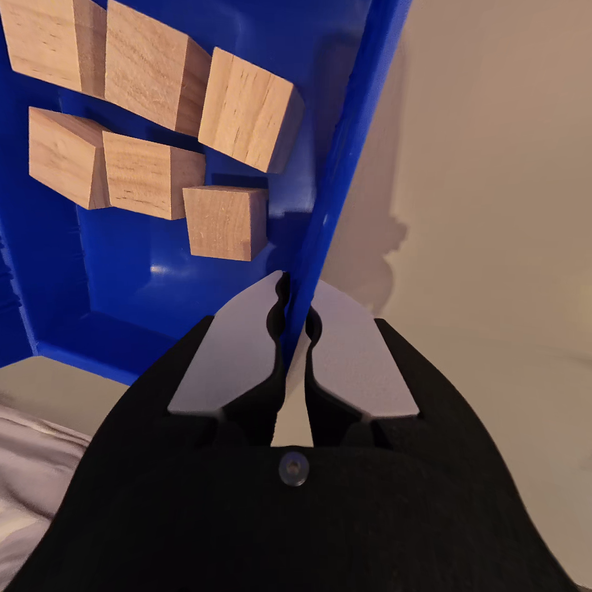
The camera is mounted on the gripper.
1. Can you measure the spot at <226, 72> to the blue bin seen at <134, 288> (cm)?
Around 17.9 cm, point to point.
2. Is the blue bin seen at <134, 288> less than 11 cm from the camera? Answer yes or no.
No.
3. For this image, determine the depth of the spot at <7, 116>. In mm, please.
145 mm.
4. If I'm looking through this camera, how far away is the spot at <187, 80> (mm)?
About 120 mm.
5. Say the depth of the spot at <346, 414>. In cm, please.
The spot at <346, 414> sits about 6.5 cm away.
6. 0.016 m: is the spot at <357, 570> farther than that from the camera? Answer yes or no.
Yes.
